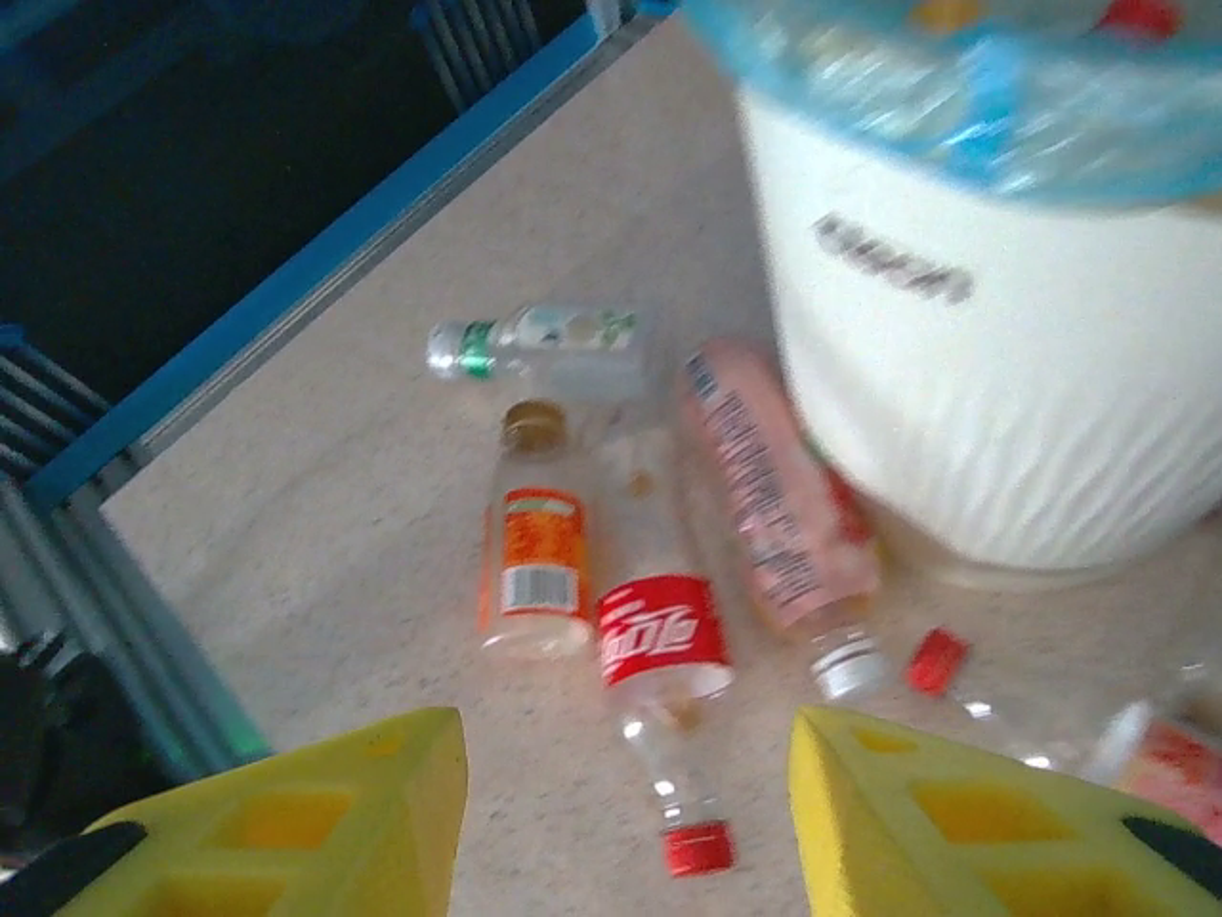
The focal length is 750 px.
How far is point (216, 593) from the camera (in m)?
0.498
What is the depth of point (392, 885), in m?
0.066
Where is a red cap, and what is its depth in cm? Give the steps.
Location: (701, 849)
Edges: (664, 855), (732, 843)
Apparent size = sqrt((732 - 664)**2 + (855 - 843)**2) = 69 px
Actual size ~ 3.0 cm
Depth = focal length * actual size / apparent size = 750 * 3.0 / 69 = 32.6 cm
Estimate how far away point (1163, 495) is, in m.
0.278
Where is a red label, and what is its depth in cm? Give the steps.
Location: (659, 621)
Edges: (601, 636), (714, 616)
Apparent size = sqrt((714 - 601)**2 + (636 - 616)**2) = 115 px
Actual size ~ 5.5 cm
Depth = focal length * actual size / apparent size = 750 * 5.5 / 115 = 35.9 cm
